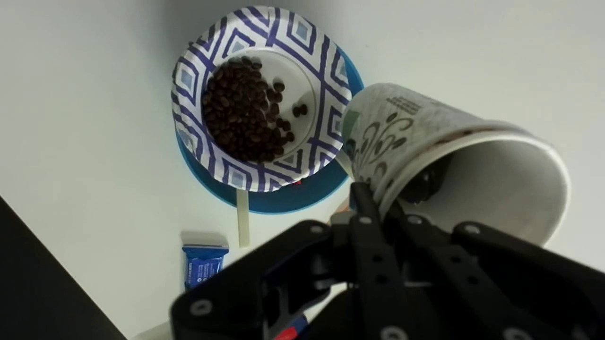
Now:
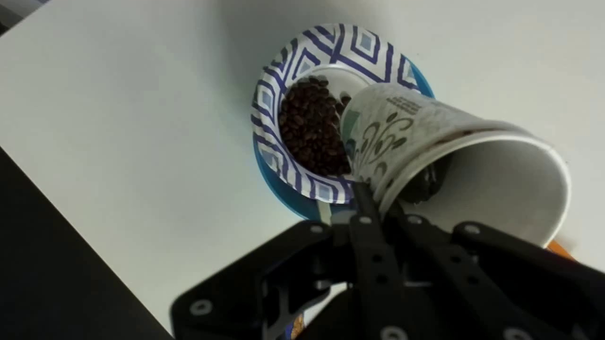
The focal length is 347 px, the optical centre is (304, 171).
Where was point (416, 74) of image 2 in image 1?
[350, 70]
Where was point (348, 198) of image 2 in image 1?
[262, 187]
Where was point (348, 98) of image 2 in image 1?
[280, 84]
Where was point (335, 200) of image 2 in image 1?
[248, 188]
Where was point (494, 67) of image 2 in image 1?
[439, 71]
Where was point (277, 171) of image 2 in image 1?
[192, 152]
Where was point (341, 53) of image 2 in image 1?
[277, 37]
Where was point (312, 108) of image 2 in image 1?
[241, 90]
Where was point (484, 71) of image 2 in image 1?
[429, 73]
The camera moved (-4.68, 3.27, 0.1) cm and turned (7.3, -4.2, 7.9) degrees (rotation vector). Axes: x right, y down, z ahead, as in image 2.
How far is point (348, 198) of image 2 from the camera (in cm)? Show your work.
Match in image 1: (262, 187)
Lens distortion: small
Without the rotation = (262, 187) rotated by (-7.3, 4.2, -7.9) degrees = (293, 235)
Shift in x = 293 - 348 = -55 px
Pixels from centre = 293 - 304 = -11 px
Depth = (focal length * move right - pixels from centre * move ahead) / shift = (347 * (-4.68) - (-11) * 0.1) / (-55) = (-1623.96 - (-1.1)) / (-55) = -1622.86 / (-55) = 29.5 cm
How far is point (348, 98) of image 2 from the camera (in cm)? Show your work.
Match in image 1: (280, 84)
Lens distortion: small
Without the rotation = (280, 84) rotated by (-7.3, 4.2, -7.9) degrees = (297, 132)
Shift in x = 297 - 348 = -51 px
Pixels from centre = 297 - 304 = -7 px
Depth = (focal length * move right - pixels from centre * move ahead) / shift = (347 * (-4.68) - (-7) * 0.1) / (-51) = (-1623.96 - (-0.7)) / (-51) = -1623.26 / (-51) = 31.8 cm
